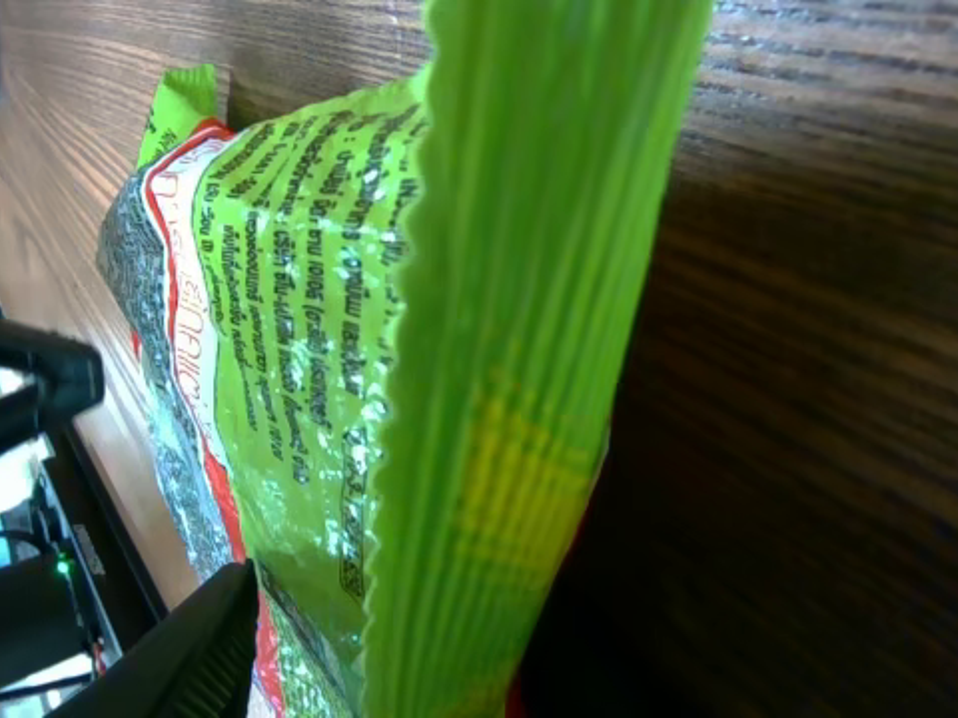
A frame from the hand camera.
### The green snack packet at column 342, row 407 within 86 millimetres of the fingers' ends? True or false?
True

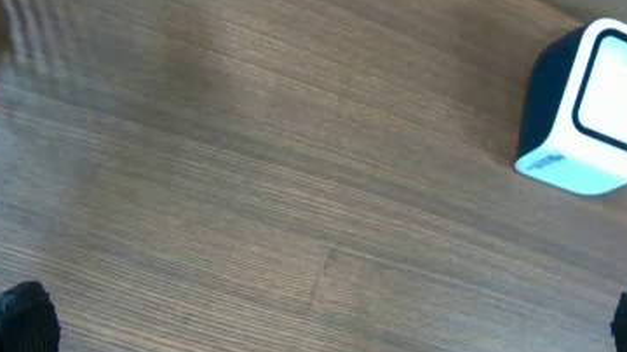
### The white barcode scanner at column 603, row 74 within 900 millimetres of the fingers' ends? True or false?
True

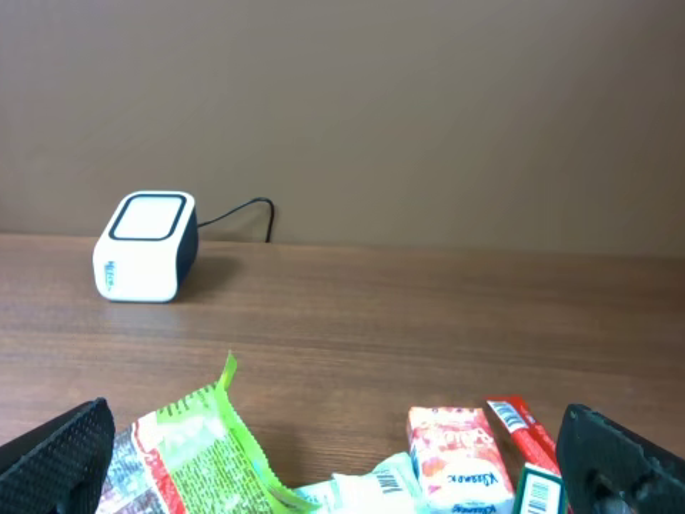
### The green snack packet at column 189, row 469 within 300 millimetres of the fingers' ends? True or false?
True

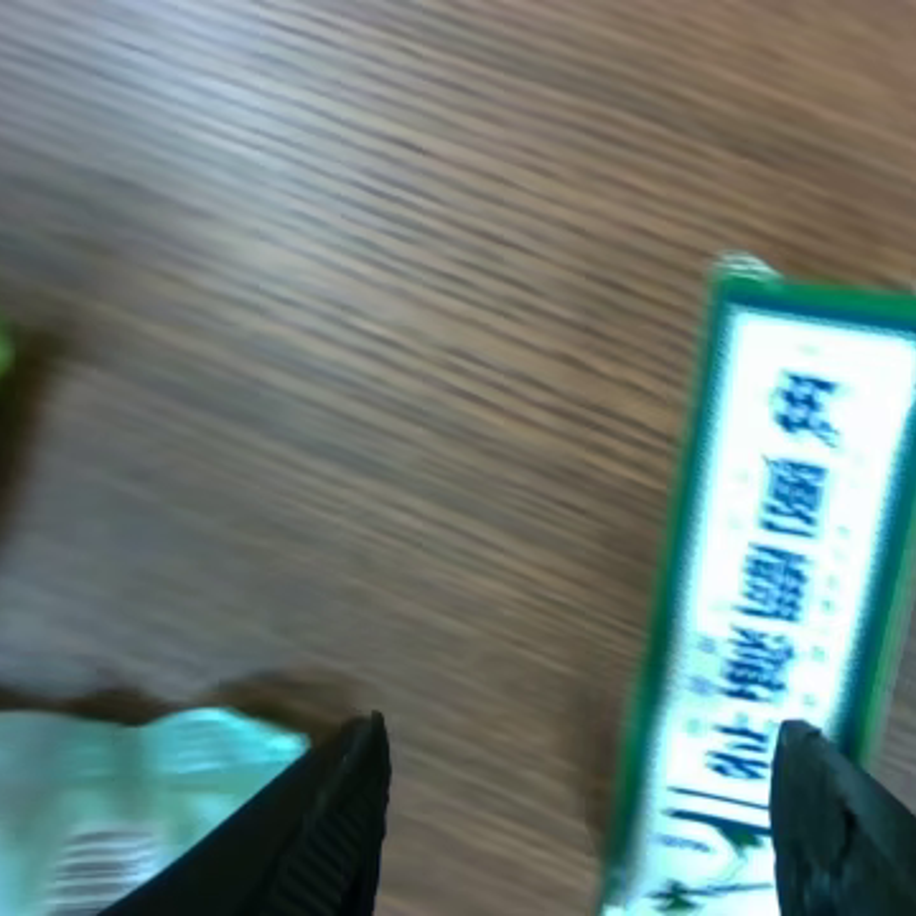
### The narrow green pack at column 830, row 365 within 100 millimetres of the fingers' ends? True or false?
True

